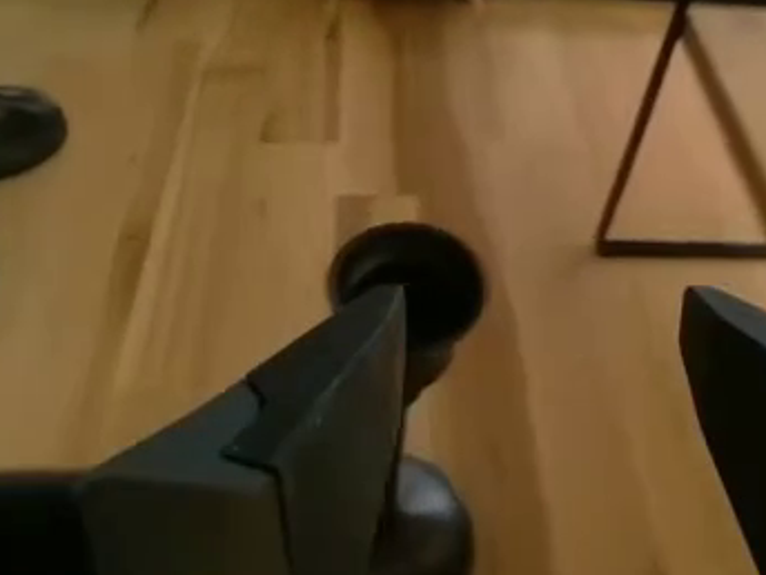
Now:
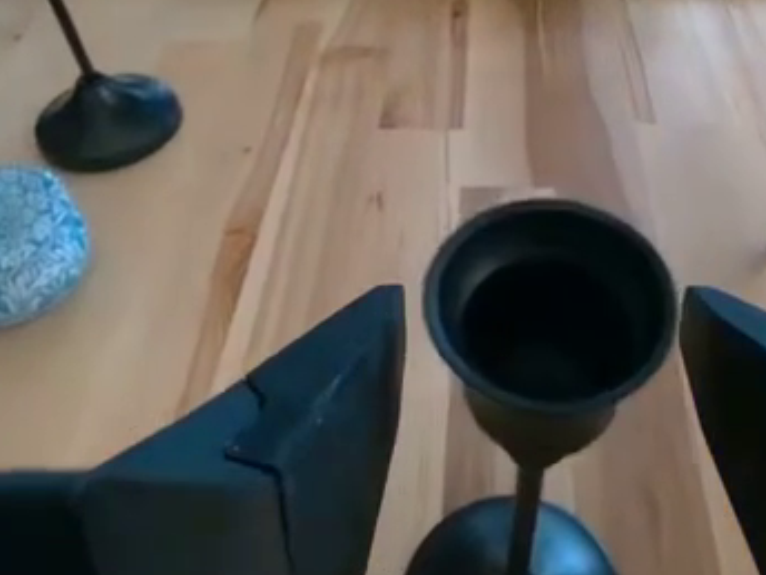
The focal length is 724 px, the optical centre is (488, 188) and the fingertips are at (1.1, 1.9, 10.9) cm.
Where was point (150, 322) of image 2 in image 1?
[48, 322]
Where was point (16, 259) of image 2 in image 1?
out of view
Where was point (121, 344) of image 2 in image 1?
[21, 343]
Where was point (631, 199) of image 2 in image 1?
[480, 205]
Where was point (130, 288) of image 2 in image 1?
[26, 291]
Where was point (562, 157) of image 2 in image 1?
[423, 168]
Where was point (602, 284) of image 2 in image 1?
[447, 280]
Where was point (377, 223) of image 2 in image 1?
[261, 229]
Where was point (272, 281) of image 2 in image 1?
[165, 283]
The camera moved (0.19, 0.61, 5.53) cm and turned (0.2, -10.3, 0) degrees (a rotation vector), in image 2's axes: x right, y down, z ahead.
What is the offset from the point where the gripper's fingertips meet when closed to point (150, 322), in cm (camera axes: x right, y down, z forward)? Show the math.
Match in image 1: (48, 322)
Lens distortion: small
Corrected for the turn = (48, 322) rotated by (-0.2, 10.3, 0) degrees = (210, 313)
Shift in x = 210 − 150 = 60 px
Pixels from centre = 210 − 488 = -278 px
Depth = (focal length × move right − pixels from centre × move ahead) ÷ shift = (724 × 0.19 − (-278) × 5.53) ÷ 60 = (137.56 − (-1537.34)) ÷ 60 = 1674.9 ÷ 60 = 27.9 cm
Right of the camera = (x − centre x) × depth ÷ focal length = (150 − 488) × 27.9 ÷ 724 = -13.0 cm
Down from the camera = (y − centre y) × depth ÷ focal length = (322 − 188) × 27.9 ÷ 724 = 5.2 cm
From the fingertips = (right, down, depth) − fingertips = (-13.0, 5.2, 27.9) − (1.1, 1.9, 10.9) = (-14.1, 3.3, 17.0) cm
Would closing now pinch that exact spot? no
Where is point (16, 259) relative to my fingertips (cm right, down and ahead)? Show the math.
Match in image 1: out of view, so can't triangulate
Estimated depth ≈ 26.1 cm
Right of the camera ≈ -17.2 cm
Down from the camera ≈ 2.6 cm
From the fingertips = (right, down, depth) − fingertips = (-17.2, 2.6, 26.1) − (1.1, 1.9, 10.9) = (-18.3, 0.7, 15.2) cm
Would closing now pinch that exact spot? no
